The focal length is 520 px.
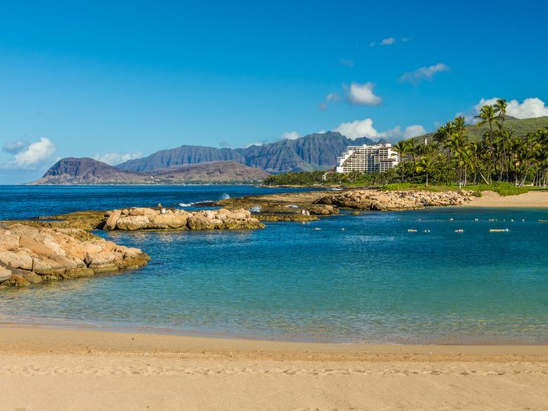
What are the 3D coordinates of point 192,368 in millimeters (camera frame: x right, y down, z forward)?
(-1668, 3315, 10689)

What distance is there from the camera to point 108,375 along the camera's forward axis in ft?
33.5

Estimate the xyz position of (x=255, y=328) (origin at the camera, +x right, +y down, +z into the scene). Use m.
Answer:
(-0.54, 3.51, 15.01)

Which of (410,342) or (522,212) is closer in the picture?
(410,342)

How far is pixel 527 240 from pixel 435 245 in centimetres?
768

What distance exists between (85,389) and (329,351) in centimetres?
556

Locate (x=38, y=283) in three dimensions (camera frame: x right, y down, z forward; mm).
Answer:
(-10024, 3322, 22386)

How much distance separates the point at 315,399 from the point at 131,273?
18063 mm

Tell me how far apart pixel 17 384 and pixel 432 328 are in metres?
10.5

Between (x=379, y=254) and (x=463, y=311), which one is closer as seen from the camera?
(x=463, y=311)

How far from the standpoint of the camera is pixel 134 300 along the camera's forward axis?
62.3ft

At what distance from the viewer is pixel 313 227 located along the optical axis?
52.4m

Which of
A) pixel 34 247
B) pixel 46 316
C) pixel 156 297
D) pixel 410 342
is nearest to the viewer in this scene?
pixel 410 342

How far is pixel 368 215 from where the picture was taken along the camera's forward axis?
225 ft

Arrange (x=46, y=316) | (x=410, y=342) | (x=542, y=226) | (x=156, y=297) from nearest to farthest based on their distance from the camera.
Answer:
(x=410, y=342) < (x=46, y=316) < (x=156, y=297) < (x=542, y=226)

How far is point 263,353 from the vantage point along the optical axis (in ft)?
39.8

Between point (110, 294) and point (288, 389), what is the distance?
12598mm

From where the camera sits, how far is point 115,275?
24.5m

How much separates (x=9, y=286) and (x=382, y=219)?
47099mm

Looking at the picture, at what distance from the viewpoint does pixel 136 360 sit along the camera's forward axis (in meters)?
11.4

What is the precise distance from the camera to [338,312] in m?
16.8

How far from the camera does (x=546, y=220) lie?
55.4 metres

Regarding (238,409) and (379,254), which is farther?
(379,254)
